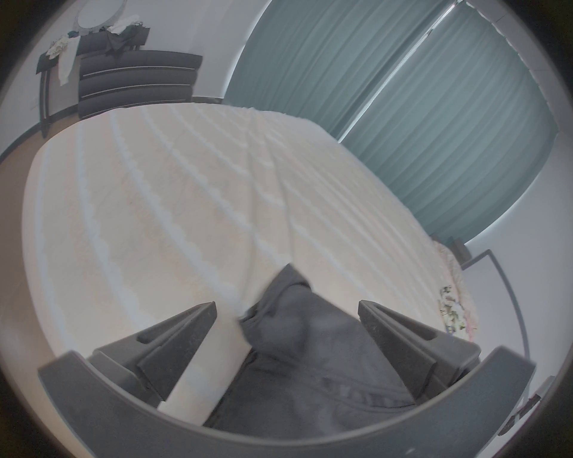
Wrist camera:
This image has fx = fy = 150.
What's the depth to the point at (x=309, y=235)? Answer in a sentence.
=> The z-distance from the camera to the point at (x=309, y=235) is 25.6 centimeters.
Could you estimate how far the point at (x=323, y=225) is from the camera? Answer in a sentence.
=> The depth of the point at (x=323, y=225) is 29.3 centimeters.
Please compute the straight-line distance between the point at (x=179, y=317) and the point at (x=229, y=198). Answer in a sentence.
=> The direct distance between the point at (x=179, y=317) and the point at (x=229, y=198) works out to 18.1 centimeters.
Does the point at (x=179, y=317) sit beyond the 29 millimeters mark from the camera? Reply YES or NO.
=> YES
